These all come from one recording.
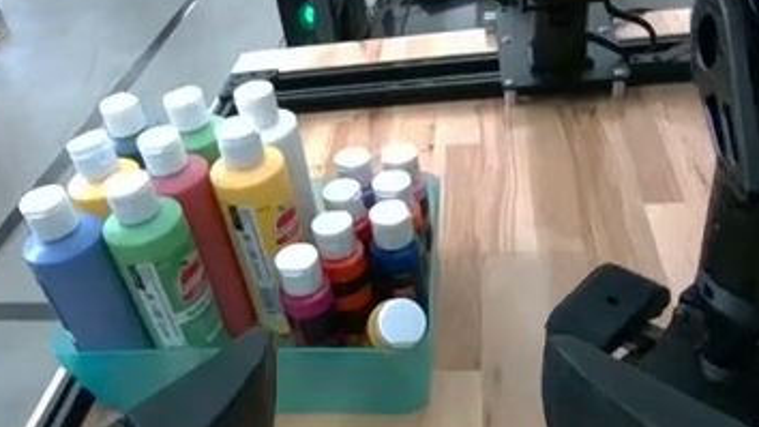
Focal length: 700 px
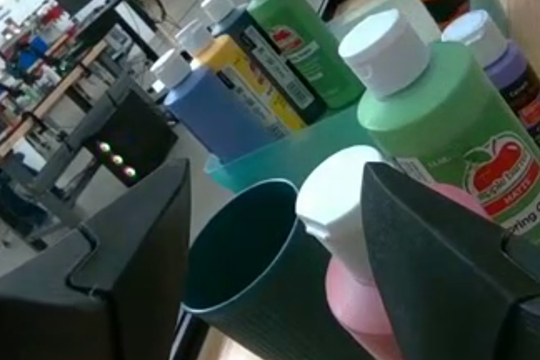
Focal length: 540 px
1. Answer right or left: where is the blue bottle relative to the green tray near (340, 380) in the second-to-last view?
left
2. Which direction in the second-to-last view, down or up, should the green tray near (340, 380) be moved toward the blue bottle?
up
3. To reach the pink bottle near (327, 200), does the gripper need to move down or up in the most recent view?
down
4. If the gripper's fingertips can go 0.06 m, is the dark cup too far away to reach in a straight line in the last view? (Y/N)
Y
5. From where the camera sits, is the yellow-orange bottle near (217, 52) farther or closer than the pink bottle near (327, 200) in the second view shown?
farther
